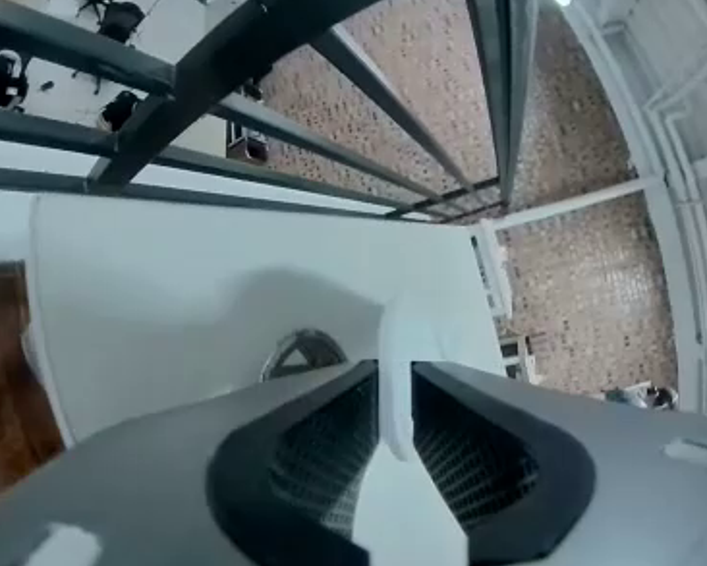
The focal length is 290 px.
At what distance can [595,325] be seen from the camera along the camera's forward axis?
7.773 feet

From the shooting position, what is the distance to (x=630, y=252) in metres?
2.088

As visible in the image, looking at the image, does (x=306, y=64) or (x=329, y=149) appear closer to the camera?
(x=329, y=149)

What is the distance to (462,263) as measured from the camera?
0.576 meters

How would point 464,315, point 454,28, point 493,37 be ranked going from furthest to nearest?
point 454,28 > point 464,315 > point 493,37

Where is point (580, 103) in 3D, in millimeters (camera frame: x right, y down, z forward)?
(2312, -1770, 2043)

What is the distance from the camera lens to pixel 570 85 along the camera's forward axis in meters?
2.041

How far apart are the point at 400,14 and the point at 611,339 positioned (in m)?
4.574

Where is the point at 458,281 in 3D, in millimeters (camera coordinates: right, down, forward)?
(194, 0, 519)

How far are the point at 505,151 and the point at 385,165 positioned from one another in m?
2.660

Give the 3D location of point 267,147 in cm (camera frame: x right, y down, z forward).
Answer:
(-128.5, -188.8, 385.3)

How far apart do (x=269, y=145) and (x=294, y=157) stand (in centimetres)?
53.0

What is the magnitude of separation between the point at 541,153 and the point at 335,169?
2414mm

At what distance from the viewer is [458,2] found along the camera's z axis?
2.325m

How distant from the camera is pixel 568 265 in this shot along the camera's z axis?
95.41 inches

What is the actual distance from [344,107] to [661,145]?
3.549 meters

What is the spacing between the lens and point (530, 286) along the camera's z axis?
8.681 ft

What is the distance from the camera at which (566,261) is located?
7.962 feet

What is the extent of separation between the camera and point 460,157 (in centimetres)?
277.1

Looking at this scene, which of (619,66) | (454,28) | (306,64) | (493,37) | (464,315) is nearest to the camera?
(493,37)

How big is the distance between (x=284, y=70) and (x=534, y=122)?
358.0 centimetres

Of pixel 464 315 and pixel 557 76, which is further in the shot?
pixel 557 76

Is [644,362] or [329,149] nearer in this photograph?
[329,149]
